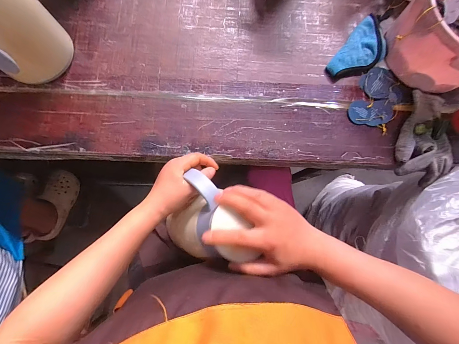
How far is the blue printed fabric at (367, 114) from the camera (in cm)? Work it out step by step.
Endpoints: (347, 113), (394, 112)
Physical size ≈ 10.0 cm
Apparent size = √((394 - 347)² + (113 - 112)²) = 47 px
Focal length ≈ 230 px
Distance = focal length × physical size / apparent size = 230 × 10.0 / 47 = 48.9 cm
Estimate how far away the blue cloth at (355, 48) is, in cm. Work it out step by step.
Endpoints: (378, 19), (331, 82)
Physical size ≈ 16.9 cm
Apparent size = √((378 - 331)² + (82 - 19)²) = 79 px
Distance = focal length × physical size / apparent size = 230 × 16.9 / 79 = 49.2 cm
